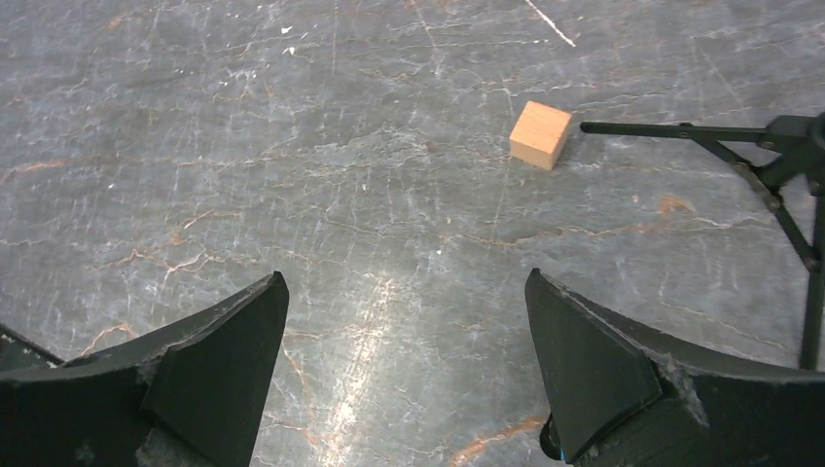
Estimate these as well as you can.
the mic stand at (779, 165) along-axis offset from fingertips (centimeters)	8.6
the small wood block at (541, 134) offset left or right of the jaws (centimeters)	right 8.5
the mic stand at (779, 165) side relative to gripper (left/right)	right
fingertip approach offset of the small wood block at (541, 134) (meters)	0.136
